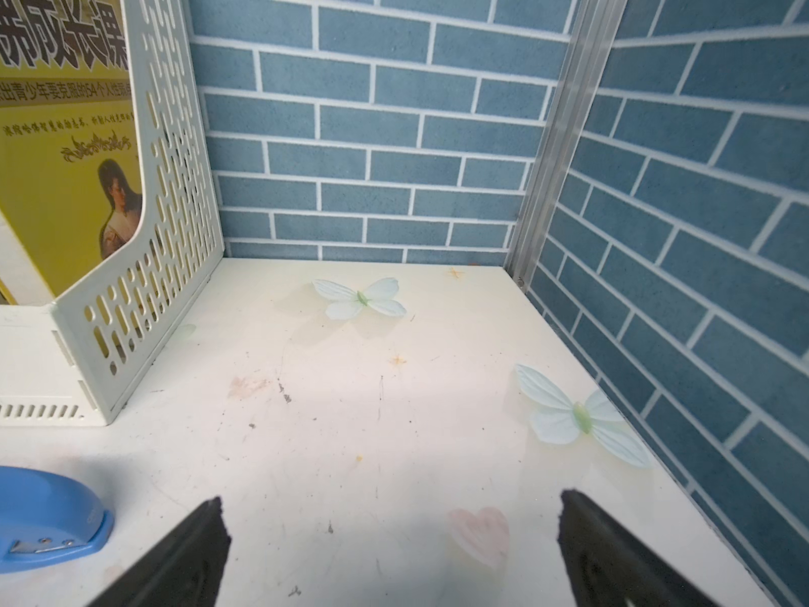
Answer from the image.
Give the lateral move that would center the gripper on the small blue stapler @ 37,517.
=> left 15.5 cm
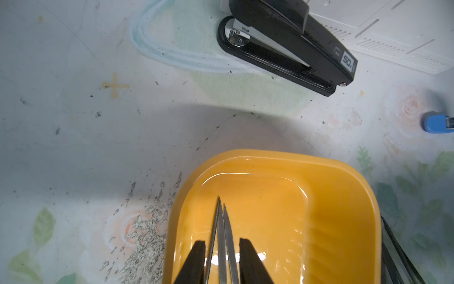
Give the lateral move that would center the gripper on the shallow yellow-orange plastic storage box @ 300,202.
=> right 9.0 cm
